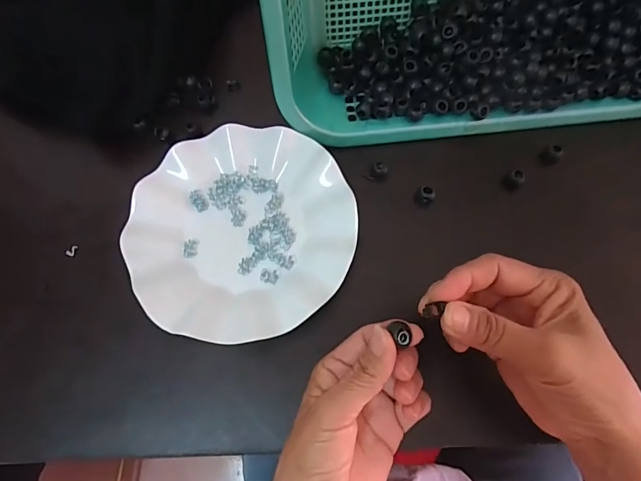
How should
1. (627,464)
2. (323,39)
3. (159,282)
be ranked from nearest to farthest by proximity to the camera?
(627,464) → (159,282) → (323,39)

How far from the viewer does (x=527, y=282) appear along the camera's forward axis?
0.23 metres

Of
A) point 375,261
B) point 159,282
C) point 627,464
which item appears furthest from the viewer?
point 375,261

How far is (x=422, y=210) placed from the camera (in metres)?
0.36

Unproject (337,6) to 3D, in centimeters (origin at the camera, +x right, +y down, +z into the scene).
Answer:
(1.6, -21.7, 37.4)

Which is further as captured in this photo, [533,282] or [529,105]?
[529,105]

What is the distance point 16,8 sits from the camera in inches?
14.36

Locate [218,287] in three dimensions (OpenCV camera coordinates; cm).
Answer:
(-8.2, 3.8, 32.4)

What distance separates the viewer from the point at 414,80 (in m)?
0.37

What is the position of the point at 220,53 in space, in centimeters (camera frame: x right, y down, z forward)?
(-10.2, -19.2, 41.4)

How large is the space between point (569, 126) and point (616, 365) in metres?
0.24

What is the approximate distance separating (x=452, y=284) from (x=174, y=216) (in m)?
0.23

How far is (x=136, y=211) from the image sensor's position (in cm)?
33.7

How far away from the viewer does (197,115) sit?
38.9 cm

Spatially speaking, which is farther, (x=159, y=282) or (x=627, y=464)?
(x=159, y=282)

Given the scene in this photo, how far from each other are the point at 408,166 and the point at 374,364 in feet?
0.67

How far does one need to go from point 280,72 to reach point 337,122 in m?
0.07

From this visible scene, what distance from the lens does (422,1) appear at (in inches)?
14.61

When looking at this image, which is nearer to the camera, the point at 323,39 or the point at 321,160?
the point at 321,160

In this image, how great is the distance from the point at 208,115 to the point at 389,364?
293 millimetres

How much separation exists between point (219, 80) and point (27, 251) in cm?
23.3

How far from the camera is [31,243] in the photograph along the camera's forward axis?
0.35m

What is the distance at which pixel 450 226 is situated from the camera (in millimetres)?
362
